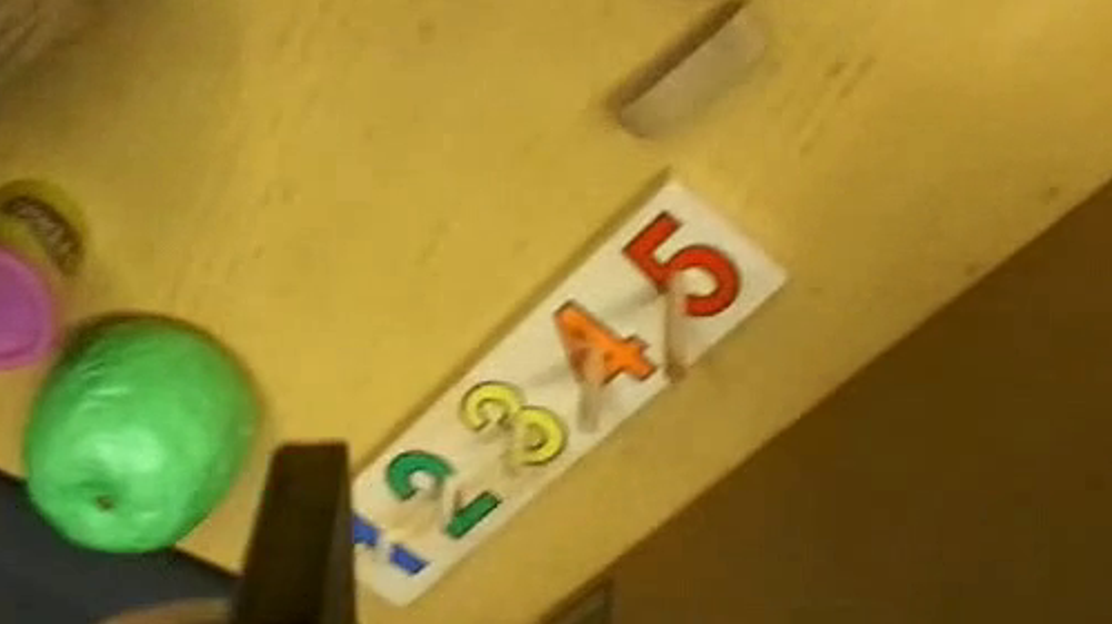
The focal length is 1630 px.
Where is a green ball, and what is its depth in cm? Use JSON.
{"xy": [143, 415], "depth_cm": 54.5}
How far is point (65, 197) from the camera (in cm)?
57.1
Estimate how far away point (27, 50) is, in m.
0.43
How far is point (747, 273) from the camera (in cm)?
53.3
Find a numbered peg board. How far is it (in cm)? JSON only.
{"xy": [667, 281], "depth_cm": 53.9}
